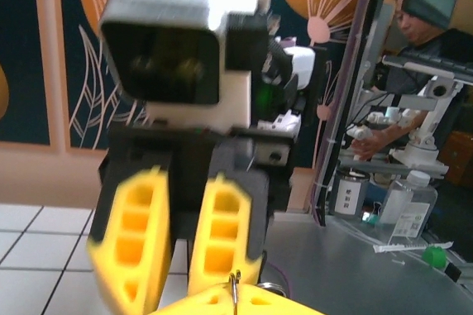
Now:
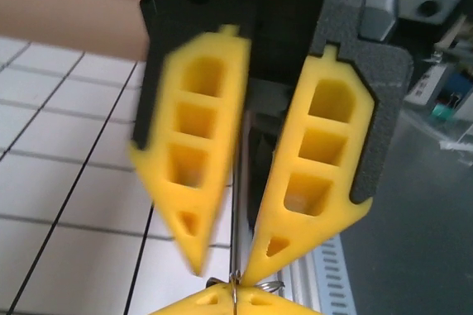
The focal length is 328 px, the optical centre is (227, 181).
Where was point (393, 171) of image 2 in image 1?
[337, 281]
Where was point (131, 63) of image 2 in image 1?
[88, 210]
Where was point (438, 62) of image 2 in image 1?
[354, 179]
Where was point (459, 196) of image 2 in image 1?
[400, 296]
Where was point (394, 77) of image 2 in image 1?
moved
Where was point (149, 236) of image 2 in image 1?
out of view
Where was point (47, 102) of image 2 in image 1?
[5, 260]
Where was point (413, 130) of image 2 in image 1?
[349, 238]
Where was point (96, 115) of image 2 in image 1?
[54, 266]
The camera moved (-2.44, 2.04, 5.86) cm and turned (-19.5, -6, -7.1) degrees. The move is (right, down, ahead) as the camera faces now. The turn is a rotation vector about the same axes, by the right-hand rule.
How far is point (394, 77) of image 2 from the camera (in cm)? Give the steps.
Match in image 1: it moved, so can't triangulate
Estimated depth ≈ 8.2 cm
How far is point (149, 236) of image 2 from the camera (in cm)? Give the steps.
Match in image 1: out of view, so can't triangulate
Estimated depth ≈ 37.0 cm
